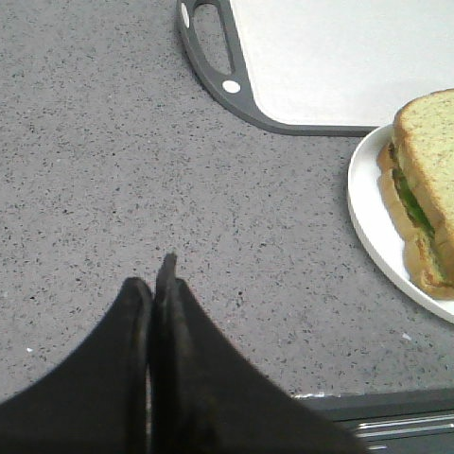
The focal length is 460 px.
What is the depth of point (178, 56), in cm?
42.8
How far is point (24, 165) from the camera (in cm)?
33.8
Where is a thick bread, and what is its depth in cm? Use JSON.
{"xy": [420, 262], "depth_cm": 30.3}
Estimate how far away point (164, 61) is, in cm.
42.1
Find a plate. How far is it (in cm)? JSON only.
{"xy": [370, 217], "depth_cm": 33.5}
